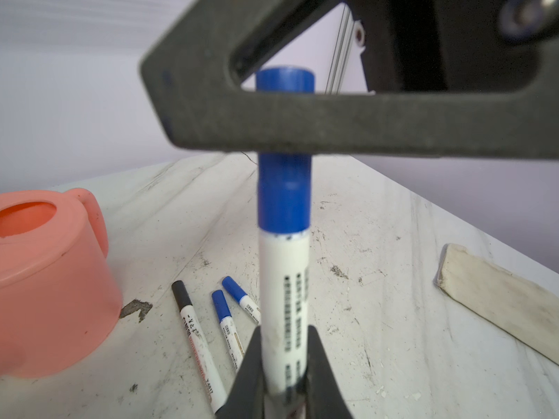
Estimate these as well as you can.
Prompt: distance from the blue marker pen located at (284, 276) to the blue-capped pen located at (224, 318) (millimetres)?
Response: 229

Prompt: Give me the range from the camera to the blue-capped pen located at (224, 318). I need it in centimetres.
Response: 25.7

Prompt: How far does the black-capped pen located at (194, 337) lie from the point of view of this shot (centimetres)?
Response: 23.8

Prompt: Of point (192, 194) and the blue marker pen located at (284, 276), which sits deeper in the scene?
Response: point (192, 194)

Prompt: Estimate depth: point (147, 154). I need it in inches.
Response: 18.1

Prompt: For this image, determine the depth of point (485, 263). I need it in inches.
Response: 15.3

